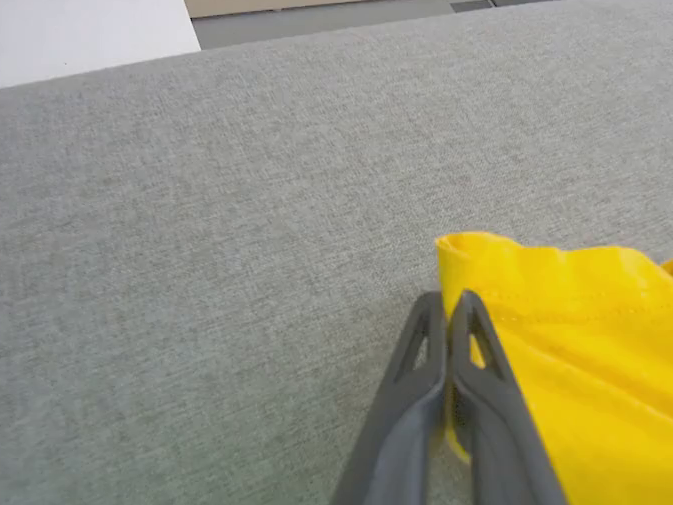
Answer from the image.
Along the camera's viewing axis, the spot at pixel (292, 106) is 171 millimetres out.
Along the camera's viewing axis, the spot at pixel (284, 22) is 727 millimetres out.
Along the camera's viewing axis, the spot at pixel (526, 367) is 119 millimetres out.
